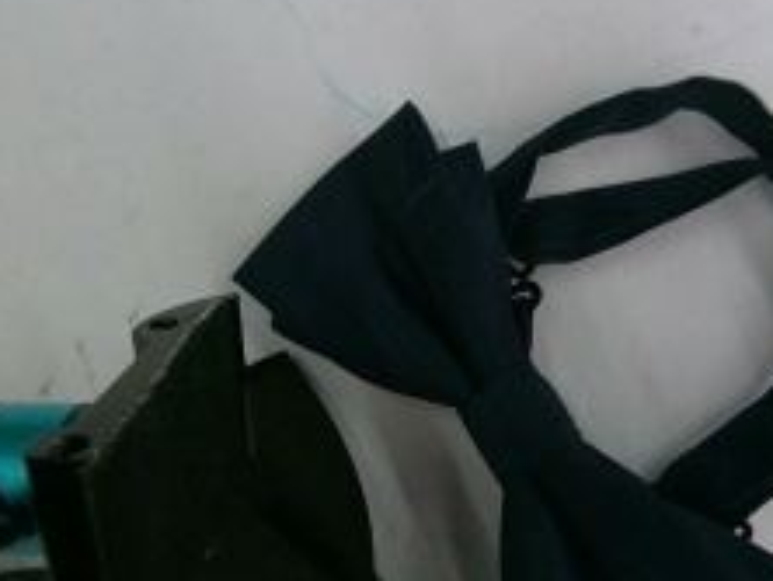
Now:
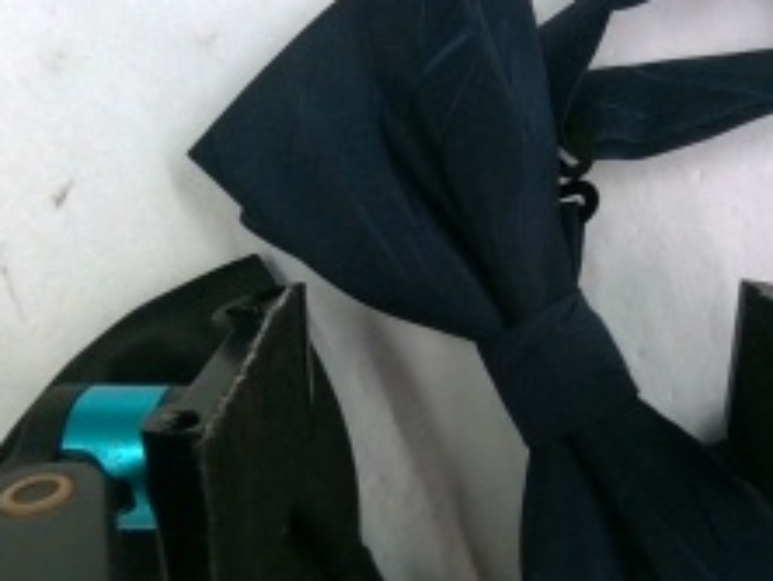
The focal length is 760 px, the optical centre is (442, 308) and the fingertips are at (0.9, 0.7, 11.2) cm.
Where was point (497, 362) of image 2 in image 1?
[471, 420]
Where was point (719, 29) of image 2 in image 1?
[626, 164]
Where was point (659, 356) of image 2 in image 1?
[605, 414]
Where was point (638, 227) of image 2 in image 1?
[579, 314]
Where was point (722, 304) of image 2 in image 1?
[652, 371]
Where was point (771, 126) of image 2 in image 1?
[671, 233]
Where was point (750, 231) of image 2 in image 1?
[668, 313]
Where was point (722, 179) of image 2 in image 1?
[641, 274]
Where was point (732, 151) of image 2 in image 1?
[646, 253]
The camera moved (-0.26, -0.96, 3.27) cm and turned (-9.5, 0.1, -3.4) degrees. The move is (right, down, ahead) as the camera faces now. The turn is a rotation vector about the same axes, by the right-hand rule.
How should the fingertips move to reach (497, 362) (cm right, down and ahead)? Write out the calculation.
Match in image 1: (471, 420)
Lens distortion: small
With the camera's turn undone = (471, 420) rotated by (9.5, -0.1, 3.4) degrees = (466, 295)
Parallax in y = 295 - 362 = -67 px
Pixels from centre = 295 - 308 = -13 px
Depth = (focal length · move down - pixels from centre · move ahead) / parallax = (760 · (-0.96) - (-13) · 3.27) / (-67) = (-729.6 - (-42.51)) / (-67) = -687.09 / (-67) = 10.3 cm
Right of the camera = (x - centre x) · depth / focal length = (497 - 442) · 10.3 / 760 = 0.7 cm
Down from the camera = (y - centre y) · depth / focal length = (362 - 308) · 10.3 / 760 = 0.7 cm
Offset = (right, down, depth) - fingertips = (0.7, 0.7, 10.3) - (0.9, 0.7, 11.2) = (-0.2, 0.0, -0.9) cm
Between the fingers? yes
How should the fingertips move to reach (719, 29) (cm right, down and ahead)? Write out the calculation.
Match in image 1: (626, 164)
Lens distortion: small
With the camera's turn undone = (626, 164) rotated by (9.5, -0.1, 3.4) degrees = (645, 40)
Parallax in x = 645 - 719 = -74 px
Pixels from centre = 645 - 442 = 203 px
Depth = (focal length · move right - pixels from centre · move ahead) / parallax = (760 · (-0.26) - 203 · 3.27) / (-74) = (-197.6 - 663.81) / (-74) = -861.41 / (-74) = 11.6 cm
Right of the camera = (x - centre x) · depth / focal length = (719 - 442) · 11.6 / 760 = 4.2 cm
Down from the camera = (y - centre y) · depth / focal length = (29 - 308) · 11.6 / 760 = -4.3 cm
Offset = (right, down, depth) - fingertips = (4.2, -4.3, 11.6) - (0.9, 0.7, 11.2) = (3.3, -5.0, 0.4) cm
Between the fingers? no
